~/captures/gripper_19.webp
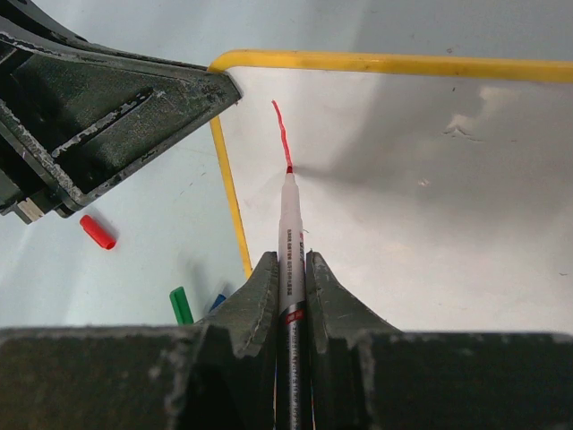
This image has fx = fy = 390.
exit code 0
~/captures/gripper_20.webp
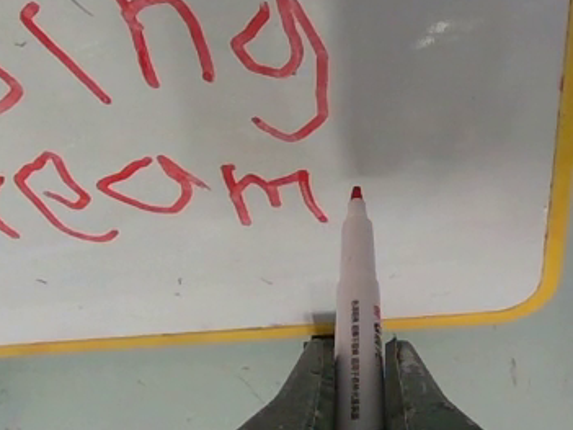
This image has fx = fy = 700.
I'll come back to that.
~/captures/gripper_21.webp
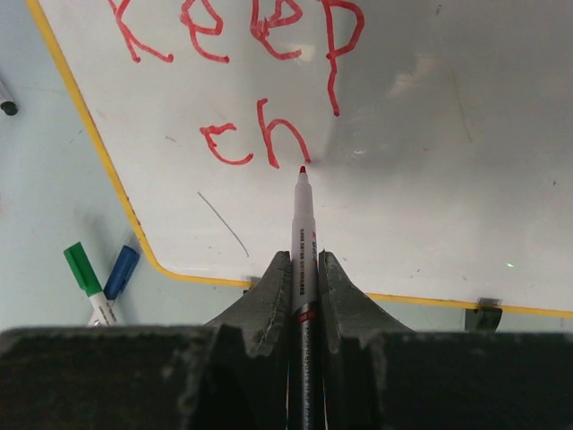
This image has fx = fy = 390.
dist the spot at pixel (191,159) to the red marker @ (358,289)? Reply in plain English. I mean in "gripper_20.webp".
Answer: The segment joining the spot at pixel (191,159) and the red marker @ (358,289) has a length of 6.5 cm.
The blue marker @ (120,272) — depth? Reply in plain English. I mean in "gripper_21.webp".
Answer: Looking through the camera, the blue marker @ (120,272) is about 30.0 cm away.
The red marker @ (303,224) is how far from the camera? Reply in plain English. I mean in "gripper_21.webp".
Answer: The red marker @ (303,224) has a depth from the camera of 14.4 cm.
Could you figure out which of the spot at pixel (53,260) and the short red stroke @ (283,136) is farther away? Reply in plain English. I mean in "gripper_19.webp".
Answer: Of the pair the spot at pixel (53,260) and the short red stroke @ (283,136), the one farther out is the spot at pixel (53,260).
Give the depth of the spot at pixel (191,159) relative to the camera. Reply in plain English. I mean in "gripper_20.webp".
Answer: The image puts the spot at pixel (191,159) at a depth of 19.3 cm.
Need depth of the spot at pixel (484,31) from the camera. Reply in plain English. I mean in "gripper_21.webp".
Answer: The camera sees the spot at pixel (484,31) at a depth of 13.7 cm.
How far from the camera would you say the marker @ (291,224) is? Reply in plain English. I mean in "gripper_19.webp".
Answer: The camera is separated from the marker @ (291,224) by 15.1 cm.
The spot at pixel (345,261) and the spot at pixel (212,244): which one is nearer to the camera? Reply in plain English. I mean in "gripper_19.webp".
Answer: In the depth comparison of the spot at pixel (345,261) and the spot at pixel (212,244), the closer one is the spot at pixel (345,261).
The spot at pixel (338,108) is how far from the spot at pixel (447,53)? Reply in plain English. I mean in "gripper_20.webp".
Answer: The Euclidean distance from the spot at pixel (447,53) to the spot at pixel (338,108) measures 3.0 cm.
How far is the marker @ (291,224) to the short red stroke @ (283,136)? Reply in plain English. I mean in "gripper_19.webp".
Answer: The 3D distance between the marker @ (291,224) and the short red stroke @ (283,136) comes to 4.7 cm.
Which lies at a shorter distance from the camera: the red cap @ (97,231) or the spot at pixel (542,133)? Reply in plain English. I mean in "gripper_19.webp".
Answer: Comparing the red cap @ (97,231) and the spot at pixel (542,133), the smaller distance from the camera belongs to the spot at pixel (542,133).
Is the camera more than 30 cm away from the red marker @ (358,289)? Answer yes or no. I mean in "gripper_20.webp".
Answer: No
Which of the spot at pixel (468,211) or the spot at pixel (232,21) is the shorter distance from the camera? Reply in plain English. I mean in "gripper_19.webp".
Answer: Between the spot at pixel (468,211) and the spot at pixel (232,21), the one more in the foreground is the spot at pixel (468,211).
